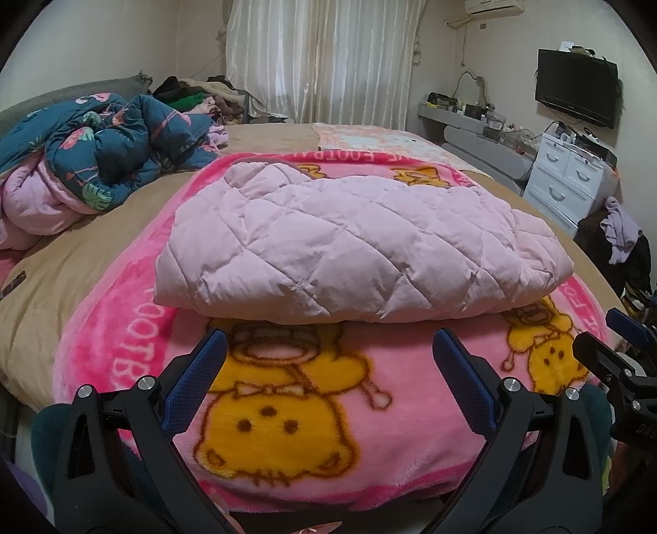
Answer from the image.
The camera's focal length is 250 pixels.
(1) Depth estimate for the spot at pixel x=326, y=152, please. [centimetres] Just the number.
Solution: 76.4
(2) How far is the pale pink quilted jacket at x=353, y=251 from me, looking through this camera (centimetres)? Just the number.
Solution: 23.8
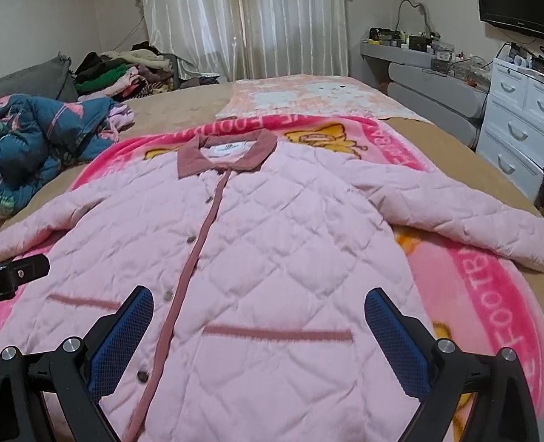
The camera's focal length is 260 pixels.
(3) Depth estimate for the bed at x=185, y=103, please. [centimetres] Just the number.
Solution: 117.7
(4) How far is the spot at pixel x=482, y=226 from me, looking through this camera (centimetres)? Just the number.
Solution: 30.8
